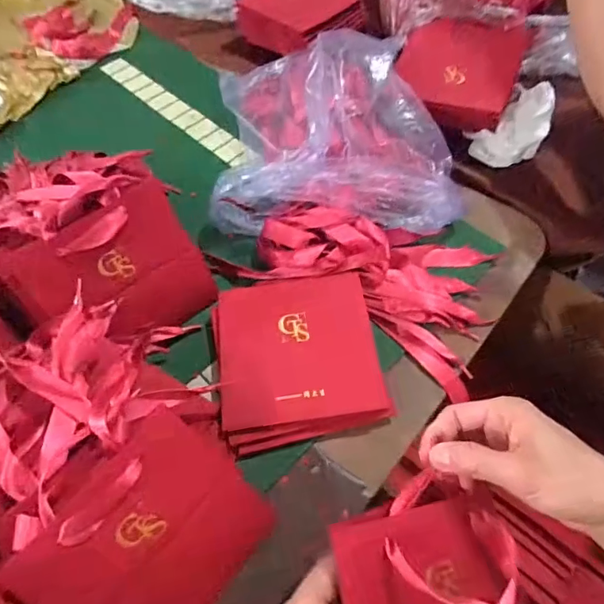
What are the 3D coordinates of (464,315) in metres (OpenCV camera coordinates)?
(0.157, 0.013, 0.463)

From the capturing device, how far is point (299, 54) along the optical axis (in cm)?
63.2

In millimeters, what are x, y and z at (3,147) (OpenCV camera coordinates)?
(-398, -206, 636)

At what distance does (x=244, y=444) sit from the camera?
15.61 inches

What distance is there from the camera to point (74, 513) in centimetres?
30.0

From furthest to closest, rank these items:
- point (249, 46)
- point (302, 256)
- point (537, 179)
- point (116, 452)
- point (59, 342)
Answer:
1. point (249, 46)
2. point (537, 179)
3. point (302, 256)
4. point (59, 342)
5. point (116, 452)

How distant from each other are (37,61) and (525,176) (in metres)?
0.691

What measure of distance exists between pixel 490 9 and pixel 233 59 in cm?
36.7

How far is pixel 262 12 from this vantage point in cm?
68.2

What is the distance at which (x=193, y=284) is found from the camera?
463 millimetres

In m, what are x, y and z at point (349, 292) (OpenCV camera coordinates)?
(0.045, -0.009, 0.454)

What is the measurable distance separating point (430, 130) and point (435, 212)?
101 millimetres

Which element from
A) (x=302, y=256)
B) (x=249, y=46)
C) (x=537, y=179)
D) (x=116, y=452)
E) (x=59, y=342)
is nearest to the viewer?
(x=116, y=452)

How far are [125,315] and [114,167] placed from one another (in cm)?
15.1

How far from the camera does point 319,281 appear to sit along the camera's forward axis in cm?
46.7

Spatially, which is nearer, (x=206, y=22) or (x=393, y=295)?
(x=393, y=295)

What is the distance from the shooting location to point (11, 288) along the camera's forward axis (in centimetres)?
40.6

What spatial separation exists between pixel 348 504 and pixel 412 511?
0.087m

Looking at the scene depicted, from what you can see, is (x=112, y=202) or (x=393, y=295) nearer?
(x=112, y=202)

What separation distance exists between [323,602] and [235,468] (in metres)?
0.123

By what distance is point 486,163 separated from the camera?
58.7 centimetres

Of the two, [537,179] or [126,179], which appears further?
[537,179]

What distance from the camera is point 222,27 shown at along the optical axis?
735 millimetres
